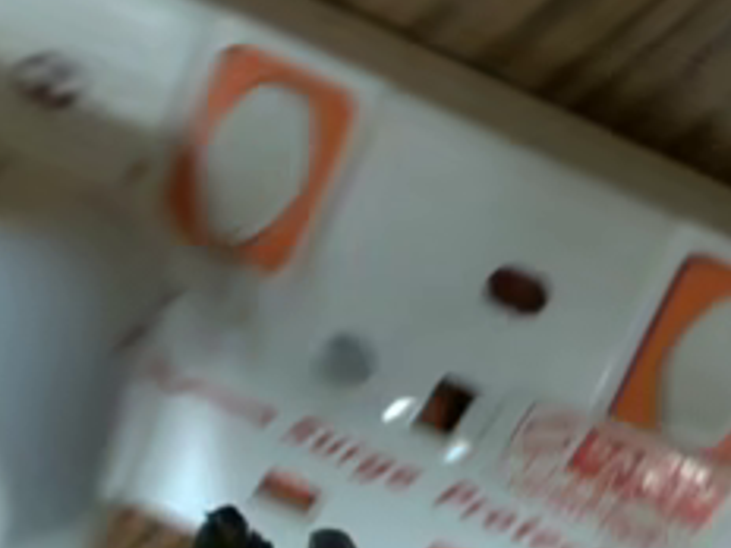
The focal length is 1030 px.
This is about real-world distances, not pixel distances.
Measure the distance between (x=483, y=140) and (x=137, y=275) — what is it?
0.04 metres

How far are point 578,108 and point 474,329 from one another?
0.104 ft

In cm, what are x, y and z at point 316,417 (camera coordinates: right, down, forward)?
(-0.6, 1.7, 12.2)

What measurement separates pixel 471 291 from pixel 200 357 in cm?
3.2

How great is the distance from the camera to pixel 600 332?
0.11m

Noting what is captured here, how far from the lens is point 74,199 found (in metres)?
0.09

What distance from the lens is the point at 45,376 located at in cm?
8.6

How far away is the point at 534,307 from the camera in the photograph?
0.11 metres

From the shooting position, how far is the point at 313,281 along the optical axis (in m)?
0.11

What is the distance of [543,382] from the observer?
0.12 metres

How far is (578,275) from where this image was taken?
111mm

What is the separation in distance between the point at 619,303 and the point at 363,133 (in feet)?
0.11

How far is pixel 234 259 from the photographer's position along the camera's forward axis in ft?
0.37

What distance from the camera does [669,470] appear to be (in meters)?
0.12

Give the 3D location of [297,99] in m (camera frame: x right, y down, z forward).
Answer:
(-0.007, -0.019, 0.107)

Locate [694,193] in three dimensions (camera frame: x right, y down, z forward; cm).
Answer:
(3.7, -0.9, 11.8)

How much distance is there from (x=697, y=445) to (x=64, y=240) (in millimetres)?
73

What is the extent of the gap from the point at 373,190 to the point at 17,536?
0.162 ft
